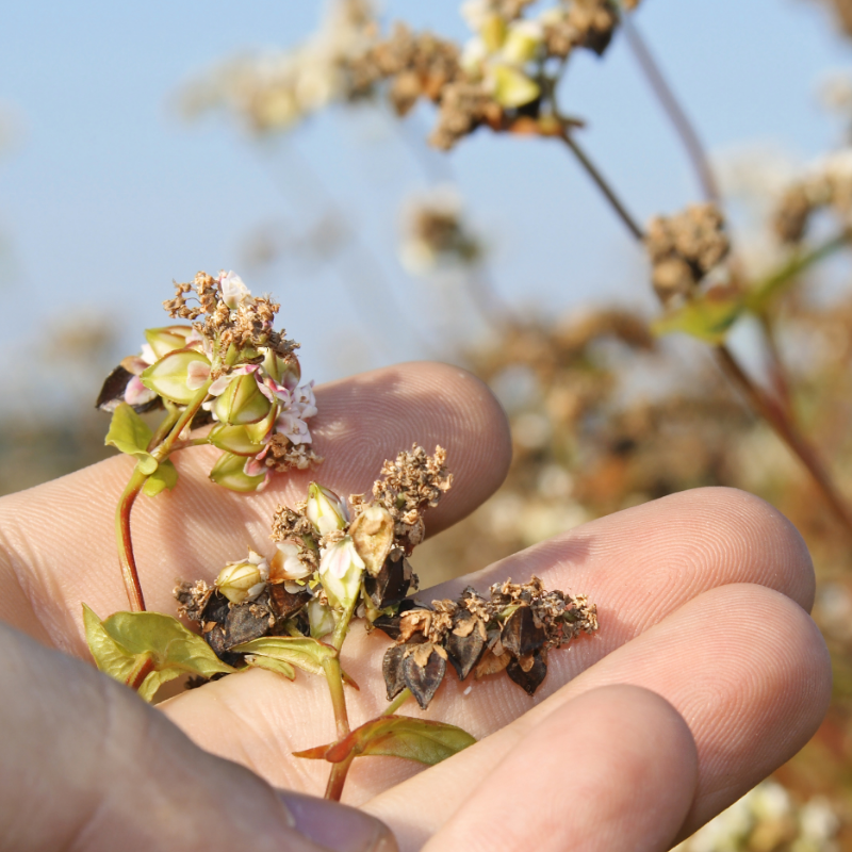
Along its longest axis, how long is the withered flower seen at (482, 637)? Give it in centimetres. Number only.
=> 2.4
How wide is the green stem seen at (134, 492), so I know how far to open the claw? Give it in centimetres. Number only.
=> 0.2
From the image, estimate how long the buckwheat flower cluster seen at (379, 585) really is. Give it in centimetres. Number only.
=> 4.6
Please check if the dried flower head seen at (220, 381)'s width goes beyond 3.4 centimeters. Reply YES or NO.
=> NO
